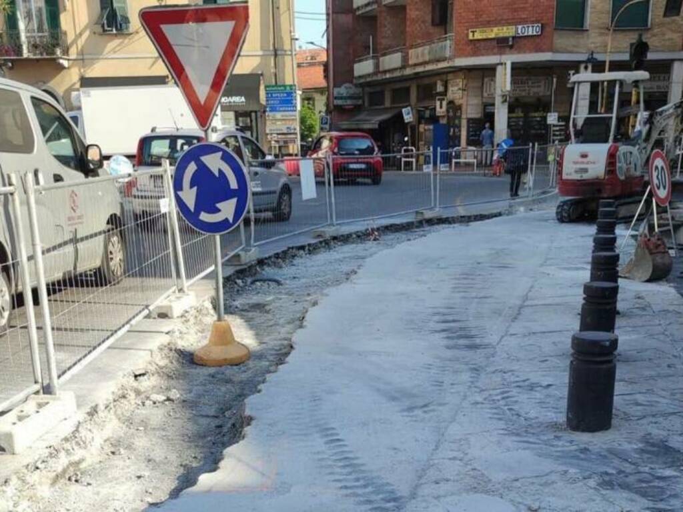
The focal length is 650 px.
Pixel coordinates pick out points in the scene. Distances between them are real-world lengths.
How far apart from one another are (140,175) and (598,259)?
4.42 metres

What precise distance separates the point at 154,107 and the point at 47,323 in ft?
53.4

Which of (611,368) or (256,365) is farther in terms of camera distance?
(256,365)

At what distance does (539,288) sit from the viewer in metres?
7.48

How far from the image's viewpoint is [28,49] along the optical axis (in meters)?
27.8

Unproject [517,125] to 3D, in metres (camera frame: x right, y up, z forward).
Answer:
(8.59, 6.38, 31.42)

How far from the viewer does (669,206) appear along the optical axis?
9.91m

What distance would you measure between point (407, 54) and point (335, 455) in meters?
34.5

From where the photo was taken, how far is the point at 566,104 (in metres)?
31.0

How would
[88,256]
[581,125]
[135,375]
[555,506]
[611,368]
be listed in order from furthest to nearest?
[581,125], [88,256], [135,375], [611,368], [555,506]

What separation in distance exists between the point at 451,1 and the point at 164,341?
1266 inches

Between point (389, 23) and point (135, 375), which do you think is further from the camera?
point (389, 23)

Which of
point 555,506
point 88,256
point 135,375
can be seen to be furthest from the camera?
point 88,256

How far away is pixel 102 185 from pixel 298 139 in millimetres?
23966

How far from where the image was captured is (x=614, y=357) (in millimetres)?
3857

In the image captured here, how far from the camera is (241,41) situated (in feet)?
17.0

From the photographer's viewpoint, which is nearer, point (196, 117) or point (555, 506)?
point (555, 506)

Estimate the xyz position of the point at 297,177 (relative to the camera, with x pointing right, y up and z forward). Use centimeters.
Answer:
(-87, 156, 1273)

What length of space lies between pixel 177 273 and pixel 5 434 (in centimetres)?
344

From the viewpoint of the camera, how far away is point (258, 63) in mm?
29500

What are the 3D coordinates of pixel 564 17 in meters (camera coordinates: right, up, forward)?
(10.09, 10.82, 29.19)

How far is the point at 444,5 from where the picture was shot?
35000 mm

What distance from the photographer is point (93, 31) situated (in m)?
28.6
